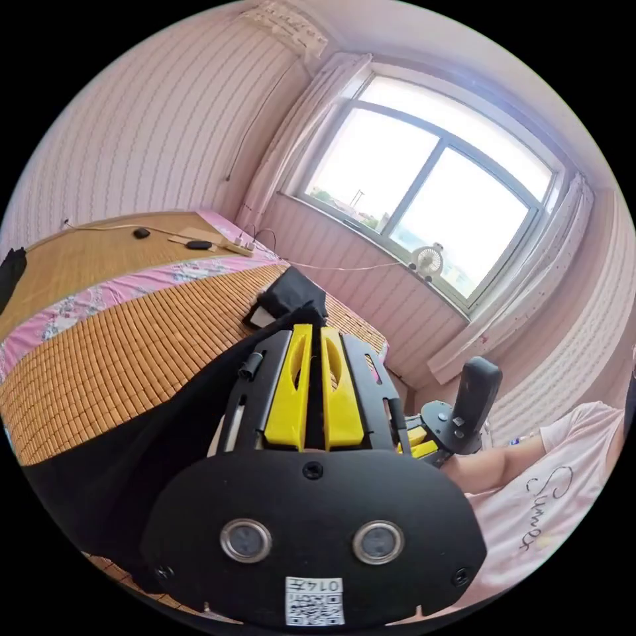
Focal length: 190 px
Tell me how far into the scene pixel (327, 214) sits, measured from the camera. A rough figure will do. 158 cm
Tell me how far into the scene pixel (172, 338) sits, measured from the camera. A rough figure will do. 48 cm
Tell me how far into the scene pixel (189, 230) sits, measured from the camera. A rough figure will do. 101 cm
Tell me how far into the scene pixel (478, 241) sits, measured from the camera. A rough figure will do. 120 cm
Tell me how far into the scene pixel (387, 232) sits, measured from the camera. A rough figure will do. 154 cm
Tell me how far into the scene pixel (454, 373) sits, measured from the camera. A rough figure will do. 134 cm
